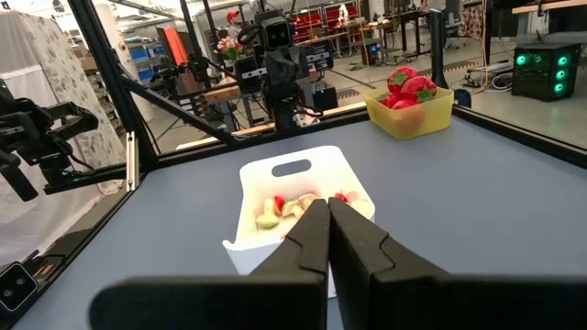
What's the depth of the point at (341, 240) in this frame? Measure in inches. Leave out the unit.
3.1
What depth would a depth sensor at the camera report for the point at (315, 240)? Measure in inches. Leave out the unit.
2.8
Find out if the point at (556, 43) is farther than 200 inches from the camera
Answer yes or no.
No.
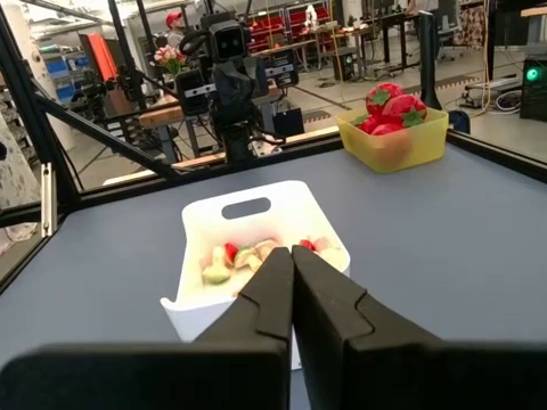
What's the depth of the point at (234, 228) in this frame? Measure in inches. Leave out the unit.
16.9
What depth would a depth sensor at the camera report for the point at (203, 38)? Measure in inches. Leave out the unit.
22.5
Find out if the point at (411, 63) is farther than 100 inches from the camera
Answer yes or no.
Yes.
